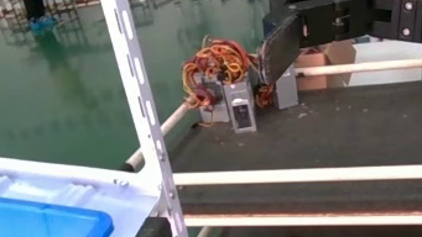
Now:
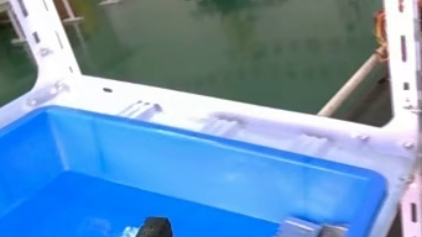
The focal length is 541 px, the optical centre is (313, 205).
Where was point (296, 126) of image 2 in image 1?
[63, 177]
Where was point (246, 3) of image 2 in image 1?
[84, 48]
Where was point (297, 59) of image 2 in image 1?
hidden
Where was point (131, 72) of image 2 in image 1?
out of view
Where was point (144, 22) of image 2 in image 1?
out of view
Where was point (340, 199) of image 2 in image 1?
out of view
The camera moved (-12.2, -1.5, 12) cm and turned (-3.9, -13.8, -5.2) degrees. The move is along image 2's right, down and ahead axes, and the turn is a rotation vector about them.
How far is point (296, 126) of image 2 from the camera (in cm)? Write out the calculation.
In image 1: (63, 177)
Lens distortion: small
With the camera's turn undone = (63, 177) rotated by (3.9, 13.8, 5.2) degrees = (211, 128)
Shift in x = 211 - 296 = -85 px
Pixels from centre = 211 - 313 = -102 px
Depth = (focal length × move right - pixels from centre × move ahead) / shift = (541 × (-12.2) - (-102) × 12) / (-85) = (-6600.2 - (-1224)) / (-85) = -5376.2 / (-85) = 63.2 cm
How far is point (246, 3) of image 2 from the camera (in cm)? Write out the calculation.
In image 1: (84, 48)
Lens distortion: small
With the camera's turn undone = (84, 48) rotated by (3.9, 13.8, 5.2) degrees = (238, 5)
Shift in x = 238 - 246 = -8 px, too small to triangulate
Depth by eye ≈ 521.9 cm
